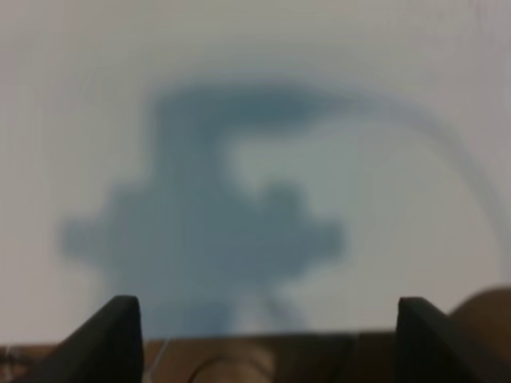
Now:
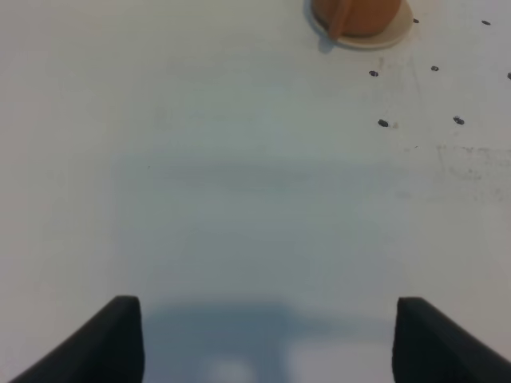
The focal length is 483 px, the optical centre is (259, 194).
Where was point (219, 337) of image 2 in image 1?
[236, 256]
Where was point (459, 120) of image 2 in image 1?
out of view
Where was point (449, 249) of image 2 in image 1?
[477, 149]
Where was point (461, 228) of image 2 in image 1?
[494, 123]
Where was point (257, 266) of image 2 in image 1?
[271, 182]
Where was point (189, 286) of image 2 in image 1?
[202, 207]
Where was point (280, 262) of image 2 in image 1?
[295, 175]
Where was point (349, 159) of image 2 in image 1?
[372, 45]
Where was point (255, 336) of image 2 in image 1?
[272, 254]
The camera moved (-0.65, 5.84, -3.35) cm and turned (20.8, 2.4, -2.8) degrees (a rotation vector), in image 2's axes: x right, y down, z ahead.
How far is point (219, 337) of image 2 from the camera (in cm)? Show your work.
Match in image 1: (236, 256)
Lens distortion: small
With the camera's turn undone = (236, 256) rotated by (-20.8, -2.4, 2.8) degrees = (203, 451)
Shift in y = 451 - 337 = 114 px
Pixels from centre = 451 - 194 = 257 px
Depth = (focal length · move down - pixels from centre · move ahead) / shift = (483 · 5.84 - 257 · (-3.35)) / 114 = (2820.72 - (-860.95)) / 114 = 3681.67 / 114 = 32.3 cm
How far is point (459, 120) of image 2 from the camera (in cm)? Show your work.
Match in image 1: out of view, so can't triangulate
Estimated depth ≈ 43.8 cm
